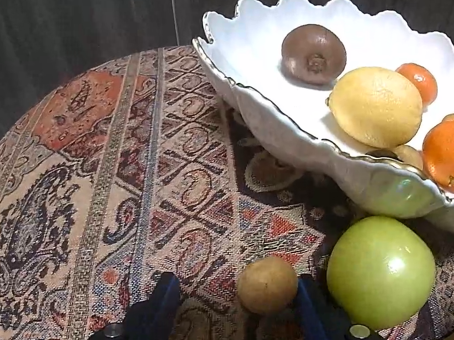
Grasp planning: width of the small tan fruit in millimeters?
26 mm

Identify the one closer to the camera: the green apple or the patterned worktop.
the green apple

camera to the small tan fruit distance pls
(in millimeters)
104 mm

